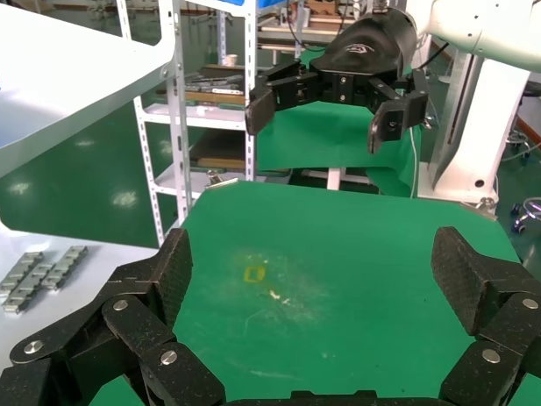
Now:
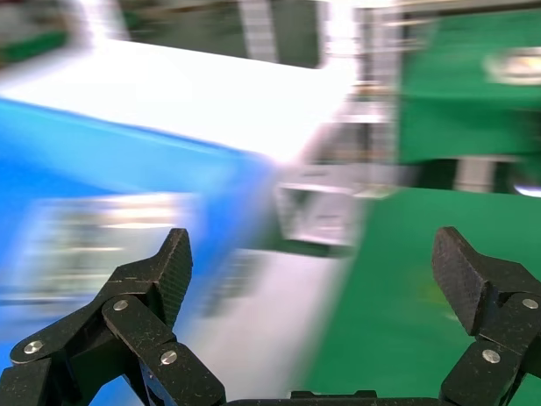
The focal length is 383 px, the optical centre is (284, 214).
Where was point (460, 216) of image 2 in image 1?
[287, 203]
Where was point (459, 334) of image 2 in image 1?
[259, 305]
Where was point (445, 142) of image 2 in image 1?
[303, 151]
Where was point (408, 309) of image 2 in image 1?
[215, 284]
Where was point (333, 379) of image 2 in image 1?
hidden
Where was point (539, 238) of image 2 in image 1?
[350, 224]
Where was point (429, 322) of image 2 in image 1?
[232, 295]
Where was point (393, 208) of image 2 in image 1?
[226, 194]
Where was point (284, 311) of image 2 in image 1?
hidden
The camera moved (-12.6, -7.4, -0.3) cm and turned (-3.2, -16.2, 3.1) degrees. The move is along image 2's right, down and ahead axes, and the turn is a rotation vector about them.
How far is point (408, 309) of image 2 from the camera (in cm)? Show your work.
In image 1: (215, 284)
Lens distortion: small
Corrected for the turn = (215, 284) rotated by (3.2, 16.2, -3.1) degrees = (328, 262)
Shift in x = 328 - 408 = -80 px
Pixels from centre = 328 - 284 = 44 px
Depth = (focal length × move right - pixels from centre × move ahead) / shift = (383 × (-12.6) - 44 × (-0.3)) / (-80) = (-4825.8 - (-13.2)) / (-80) = -4812.6 / (-80) = 60.2 cm
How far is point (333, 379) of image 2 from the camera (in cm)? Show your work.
In image 1: hidden, so can't triangulate
Estimated depth ≈ 52.2 cm
